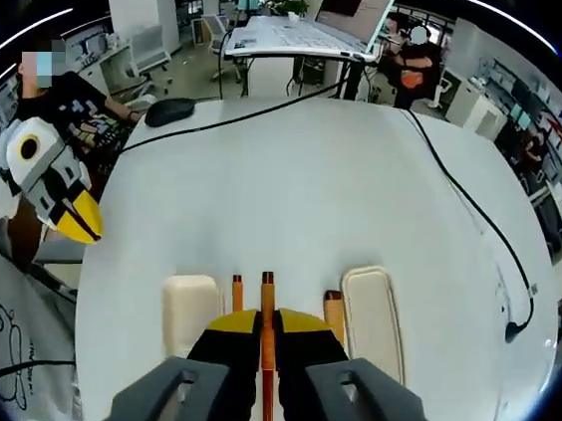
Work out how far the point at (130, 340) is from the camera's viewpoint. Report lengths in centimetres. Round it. approximately 13 centimetres
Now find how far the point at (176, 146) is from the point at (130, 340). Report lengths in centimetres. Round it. approximately 26 centimetres
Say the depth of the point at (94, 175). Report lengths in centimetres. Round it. approximately 42 centimetres
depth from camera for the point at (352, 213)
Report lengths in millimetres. approximately 230 millimetres
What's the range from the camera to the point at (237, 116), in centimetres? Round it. approximately 33 centimetres
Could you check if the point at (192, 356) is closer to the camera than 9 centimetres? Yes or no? yes
